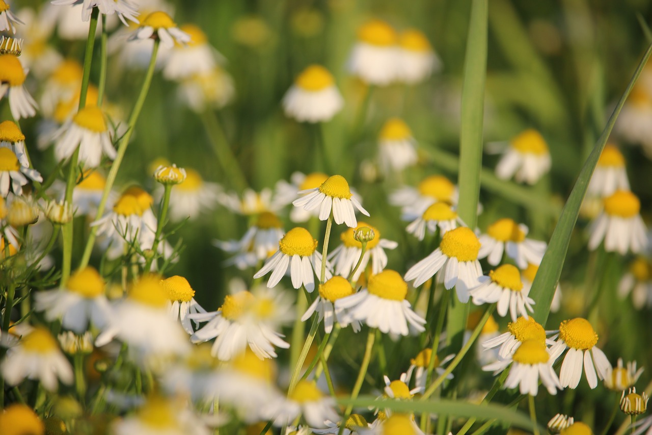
Could you estimate how far the yellow disc floret at (460,244) is from the camera?
a) 2.8 cm
b) 5.3 cm
c) 19.7 cm
d) 10.2 cm
c)
Let me know the length of the white daisy flower at (383,305).
1.8 cm
What is the real-world size of the chamomile flower at (246,324) at its longest?
2.0 cm
How far away from the viewer does the white daisy flower at (383,305) sit?
a) 5.3 cm
b) 18.0 cm
c) 8.0 cm
d) 12.0 cm
b)
What's the camera depth reading for the chamomile flower at (246,324)?
a) 9.2 cm
b) 17.2 cm
c) 4.9 cm
d) 2.6 cm
b)
